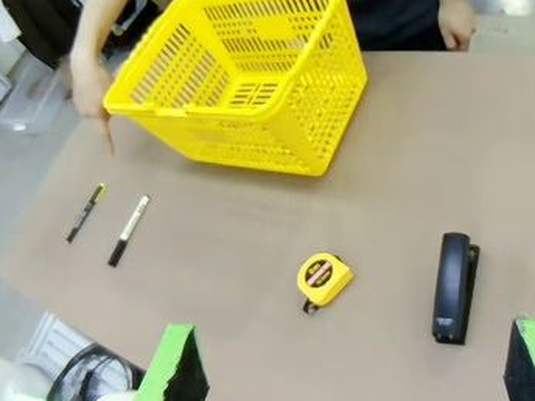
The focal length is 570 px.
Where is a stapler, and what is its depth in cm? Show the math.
Position in the image: (454, 286)
Opposite edges: (446, 344), (462, 233)
Size in pixels = √((462 - 446)² + (344 - 233)²) = 112 px
True size ≈ 12.0 cm
Distance = focal length × true size / size in pixels = 570 × 12.0 / 112 = 61.1 cm
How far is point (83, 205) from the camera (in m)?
1.003
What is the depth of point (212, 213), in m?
0.847
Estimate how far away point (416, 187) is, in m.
0.723
